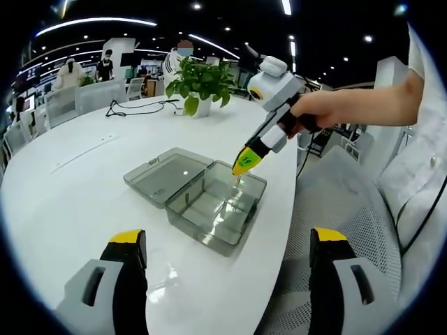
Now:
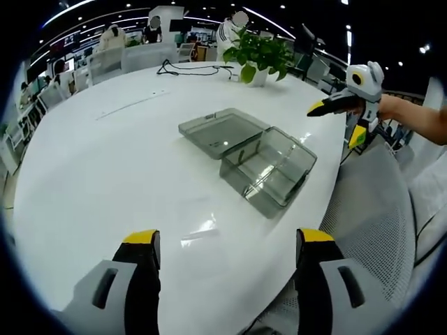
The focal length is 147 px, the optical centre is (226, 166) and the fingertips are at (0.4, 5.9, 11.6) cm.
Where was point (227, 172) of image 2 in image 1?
[174, 219]
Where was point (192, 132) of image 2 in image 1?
[137, 182]
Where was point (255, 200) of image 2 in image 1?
[209, 242]
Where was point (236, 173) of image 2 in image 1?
[182, 220]
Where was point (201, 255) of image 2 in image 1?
[169, 303]
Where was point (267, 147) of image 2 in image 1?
[213, 182]
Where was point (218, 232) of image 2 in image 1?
[179, 279]
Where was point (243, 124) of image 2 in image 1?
[187, 163]
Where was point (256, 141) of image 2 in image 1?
[200, 180]
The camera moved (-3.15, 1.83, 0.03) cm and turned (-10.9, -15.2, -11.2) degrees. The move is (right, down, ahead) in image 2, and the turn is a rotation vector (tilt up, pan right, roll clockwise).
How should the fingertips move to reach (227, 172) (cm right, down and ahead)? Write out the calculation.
Same point in image 1: (174, 219)
Lens distortion: too large to triangulate
Depth by eye ≈ 21.6 cm
Right of the camera = (x − centre x) × depth ÷ focal length = (227 − 226) × 21.6 ÷ 147 = 0.1 cm
Down from the camera = (y − centre y) × depth ÷ focal length = (172 − 166) × 21.6 ÷ 147 = 0.9 cm
From the fingertips = (right, down, depth) − fingertips = (0.1, 0.9, 21.6) − (0.4, 5.9, 11.6) = (-0.3, -5.0, 10.0) cm
Between the fingers? no
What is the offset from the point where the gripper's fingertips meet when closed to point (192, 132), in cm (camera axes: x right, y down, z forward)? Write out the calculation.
Same point in image 1: (137, 182)
Lens distortion: large, but it has little effect on this depth
With the camera's turn undone = (137, 182) rotated by (10.9, 15.2, 11.2) degrees = (185, 142)
Disparity in y = 142 − 132 = 10 px
Pixels from centre = 142 − 166 = -24 px
Depth = (focal length × move down − pixels from centre × move ahead) ÷ disparity = (147 × 1.83 − (-24) × 0.03) ÷ 10 = (269.01 − (-0.72)) ÷ 10 = 269.73 ÷ 10 = 27.0 cm
Right of the camera ≈ -6.6 cm
Down from the camera ≈ -6.4 cm
From the fingertips = (right, down, depth) − fingertips = (-6.6, -6.4, 27.0) − (0.4, 5.9, 11.6) = (-7.0, -12.3, 15.4) cm
Between the fingers? no
